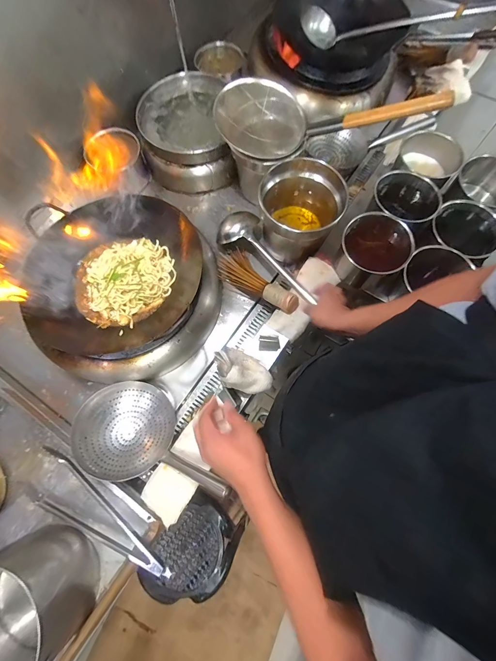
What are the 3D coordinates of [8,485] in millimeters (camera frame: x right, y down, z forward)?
(-572, 371, 686)

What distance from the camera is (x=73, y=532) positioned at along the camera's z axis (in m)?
0.652

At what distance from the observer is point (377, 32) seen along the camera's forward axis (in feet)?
3.137

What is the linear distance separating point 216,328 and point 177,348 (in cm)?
16.3

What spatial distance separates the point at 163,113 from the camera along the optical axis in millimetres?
922

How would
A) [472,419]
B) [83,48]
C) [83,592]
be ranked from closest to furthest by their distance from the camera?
[472,419] < [83,592] < [83,48]

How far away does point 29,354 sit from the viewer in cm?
82.0

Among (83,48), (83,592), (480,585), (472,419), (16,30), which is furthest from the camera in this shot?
(83,48)

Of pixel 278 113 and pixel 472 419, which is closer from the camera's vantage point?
pixel 472 419

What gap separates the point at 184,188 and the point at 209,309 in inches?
18.58

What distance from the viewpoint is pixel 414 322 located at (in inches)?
11.60

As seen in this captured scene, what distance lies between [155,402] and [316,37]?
1.378 m

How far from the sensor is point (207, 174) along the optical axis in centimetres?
93.8

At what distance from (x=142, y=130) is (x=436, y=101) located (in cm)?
78.5

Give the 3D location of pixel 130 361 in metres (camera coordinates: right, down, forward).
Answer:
(-0.303, 0.081, 0.741)

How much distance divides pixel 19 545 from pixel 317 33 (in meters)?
1.720

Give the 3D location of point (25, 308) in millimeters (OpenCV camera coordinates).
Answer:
(-523, -51, 675)

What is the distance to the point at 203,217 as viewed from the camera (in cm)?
99.0

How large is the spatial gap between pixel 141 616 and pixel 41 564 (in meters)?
0.988

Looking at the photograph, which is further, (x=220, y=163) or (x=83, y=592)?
(x=220, y=163)

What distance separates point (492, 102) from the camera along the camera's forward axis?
1.220 meters

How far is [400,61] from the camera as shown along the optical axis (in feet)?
3.602

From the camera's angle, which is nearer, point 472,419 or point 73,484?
point 472,419
